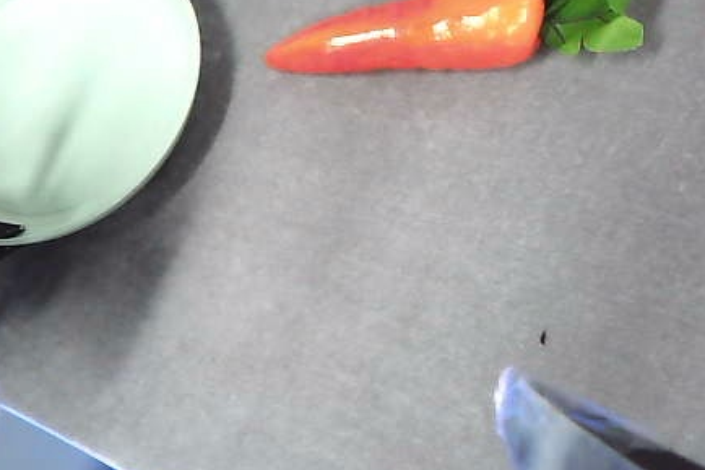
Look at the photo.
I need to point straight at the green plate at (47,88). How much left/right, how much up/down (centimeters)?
Move 12.5 cm to the left and 0.1 cm up.
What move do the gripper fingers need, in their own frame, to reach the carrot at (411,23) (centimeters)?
Should be 7.6 cm to the right, 4.6 cm up and 24.9 cm forward.
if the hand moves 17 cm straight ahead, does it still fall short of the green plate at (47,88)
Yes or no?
Yes
